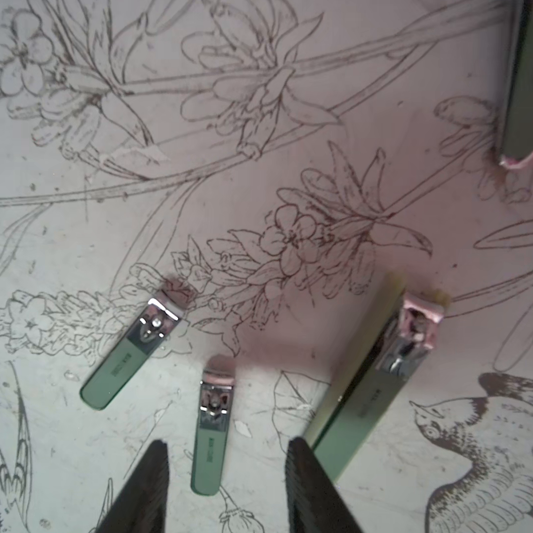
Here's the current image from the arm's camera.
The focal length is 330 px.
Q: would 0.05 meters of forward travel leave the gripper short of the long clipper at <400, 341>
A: No
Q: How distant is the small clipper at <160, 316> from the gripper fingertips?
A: ~4.6 centimeters
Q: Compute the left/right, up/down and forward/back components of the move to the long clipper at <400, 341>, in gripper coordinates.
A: Right 5.4 centimeters, up 2.3 centimeters and forward 2.2 centimeters
